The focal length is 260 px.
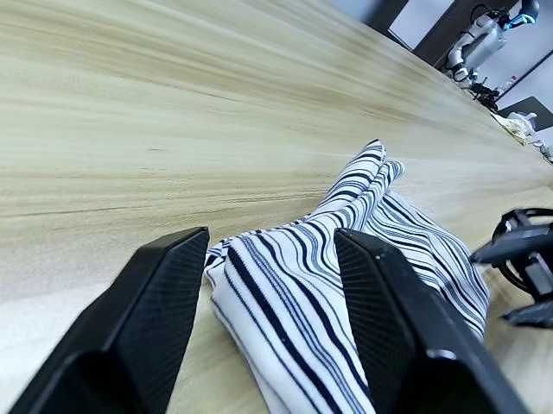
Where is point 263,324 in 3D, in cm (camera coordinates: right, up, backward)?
(-0.7, -4.9, -12.5)

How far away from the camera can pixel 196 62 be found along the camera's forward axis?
24.5cm

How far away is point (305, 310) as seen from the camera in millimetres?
136

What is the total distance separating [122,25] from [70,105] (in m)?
0.120

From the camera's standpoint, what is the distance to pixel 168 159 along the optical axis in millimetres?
167

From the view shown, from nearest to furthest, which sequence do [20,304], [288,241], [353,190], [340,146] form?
[20,304] < [288,241] < [353,190] < [340,146]

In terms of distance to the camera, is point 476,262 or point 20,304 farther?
point 476,262

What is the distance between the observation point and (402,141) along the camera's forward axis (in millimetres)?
407

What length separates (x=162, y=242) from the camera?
0.077m

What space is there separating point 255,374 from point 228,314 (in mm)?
29

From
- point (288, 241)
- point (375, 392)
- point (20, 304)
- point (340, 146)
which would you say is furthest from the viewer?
point (340, 146)

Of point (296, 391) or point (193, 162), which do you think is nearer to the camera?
point (296, 391)

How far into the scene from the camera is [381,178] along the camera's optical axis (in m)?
0.238

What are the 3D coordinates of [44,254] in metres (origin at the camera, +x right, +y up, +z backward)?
(-0.097, -0.014, -0.108)

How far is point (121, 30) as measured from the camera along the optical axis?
21.6cm

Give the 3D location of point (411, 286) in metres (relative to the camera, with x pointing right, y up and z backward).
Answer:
(0.031, -0.015, -0.062)

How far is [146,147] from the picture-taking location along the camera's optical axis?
16.4cm

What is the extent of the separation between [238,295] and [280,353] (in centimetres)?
3.3

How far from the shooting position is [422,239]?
24.4 cm

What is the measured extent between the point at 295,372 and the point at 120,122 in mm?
175

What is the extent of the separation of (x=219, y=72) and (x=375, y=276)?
0.259 m

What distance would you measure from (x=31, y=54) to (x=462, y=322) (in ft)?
0.827

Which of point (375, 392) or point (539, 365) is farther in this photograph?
point (539, 365)
